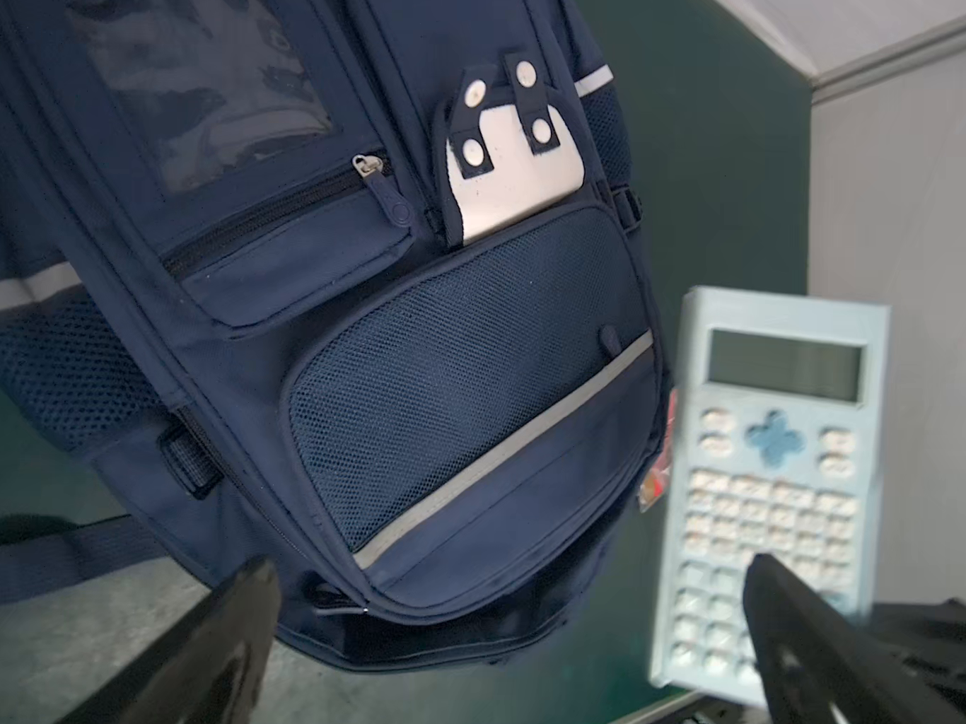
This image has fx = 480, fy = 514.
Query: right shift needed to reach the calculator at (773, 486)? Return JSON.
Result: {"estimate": true}
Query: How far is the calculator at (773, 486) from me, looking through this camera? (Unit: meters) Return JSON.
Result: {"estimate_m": 0.196}
